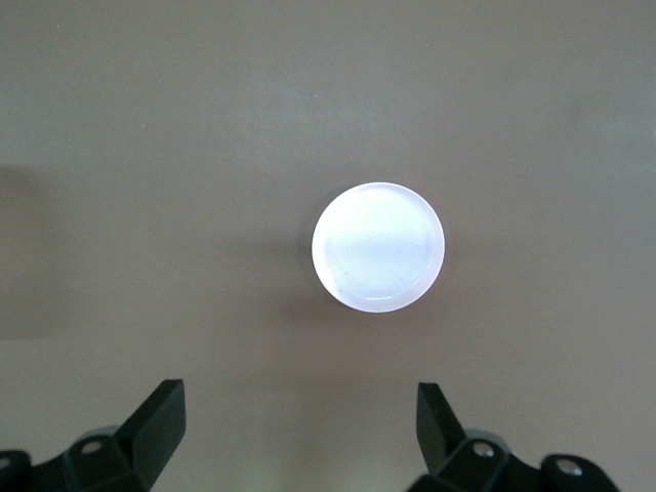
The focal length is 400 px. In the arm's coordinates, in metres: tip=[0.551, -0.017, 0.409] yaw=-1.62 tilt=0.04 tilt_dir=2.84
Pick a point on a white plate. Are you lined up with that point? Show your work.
White plate: pixel (379, 235)
Where the gripper would land: (322, 246)
Offset right in the image ≈ 0.080 m
Offset up in the image ≈ 0.014 m
Image right, in the arm's axes = (cos(yaw), sin(yaw)) = (cos(-1.62), sin(-1.62)) = (-0.049, -0.999)
Image up, in the arm's axes = (-sin(yaw), cos(yaw)) = (0.999, -0.049)
Move = offset right · image right + offset up · image up = 0.080 · (-0.049, -0.999) + 0.014 · (0.999, -0.049) = (0.010, -0.081) m
Goal = tip + move = (0.551, -0.017) + (0.010, -0.081) = (0.561, -0.098) m
Distance to move = √(0.010² + (-0.081)²) = 0.082 m
Lined up (within 0.02 m)? 0.082 ≥ 0.02, so no
